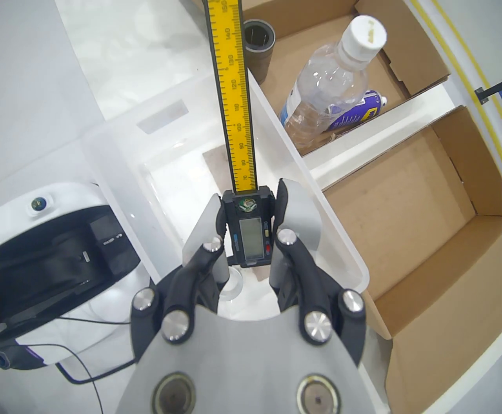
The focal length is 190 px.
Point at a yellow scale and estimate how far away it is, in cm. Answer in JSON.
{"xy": [224, 15], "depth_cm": 8.1}
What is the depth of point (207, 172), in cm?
28.8
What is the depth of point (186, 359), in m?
0.050
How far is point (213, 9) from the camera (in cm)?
7.9
